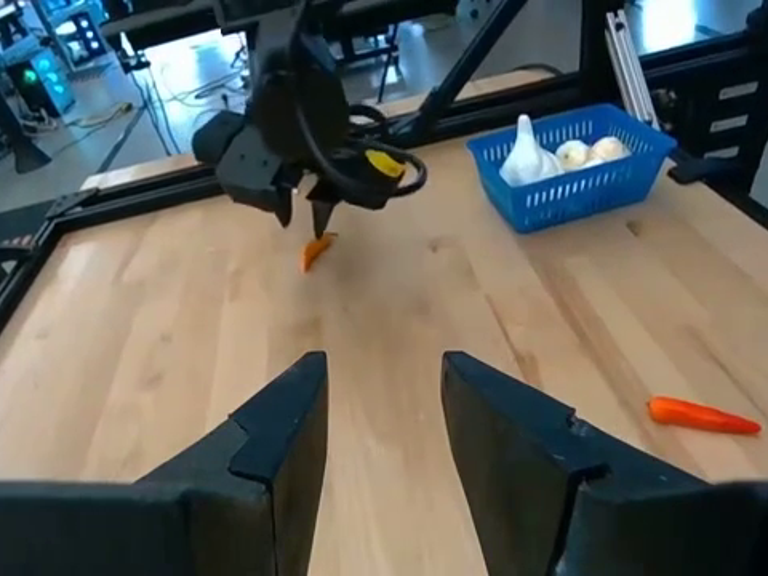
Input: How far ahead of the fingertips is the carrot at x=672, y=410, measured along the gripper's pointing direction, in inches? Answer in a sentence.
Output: In the gripper's forward direction, the gap from the tips to the carrot at x=672, y=410 measures 6.5 inches.
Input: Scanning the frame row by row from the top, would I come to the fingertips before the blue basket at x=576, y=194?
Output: No.
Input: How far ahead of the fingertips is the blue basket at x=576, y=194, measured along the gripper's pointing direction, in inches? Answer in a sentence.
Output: In the gripper's forward direction, the gap from the tips to the blue basket at x=576, y=194 measures 14.3 inches.
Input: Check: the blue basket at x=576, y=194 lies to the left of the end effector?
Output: no
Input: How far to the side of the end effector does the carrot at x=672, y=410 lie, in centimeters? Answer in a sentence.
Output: The TCP must translate sideways to align with the carrot at x=672, y=410, by 18.5 centimeters right.
